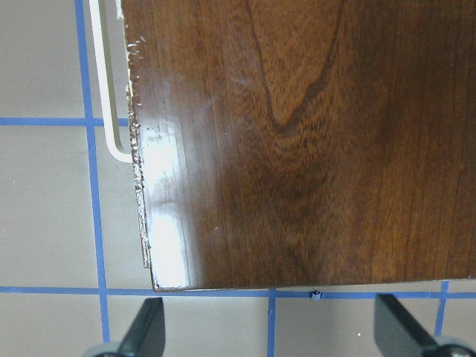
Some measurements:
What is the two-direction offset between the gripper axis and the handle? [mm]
left: 119 millimeters / up: 75 millimeters
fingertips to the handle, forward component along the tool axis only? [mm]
139 millimeters
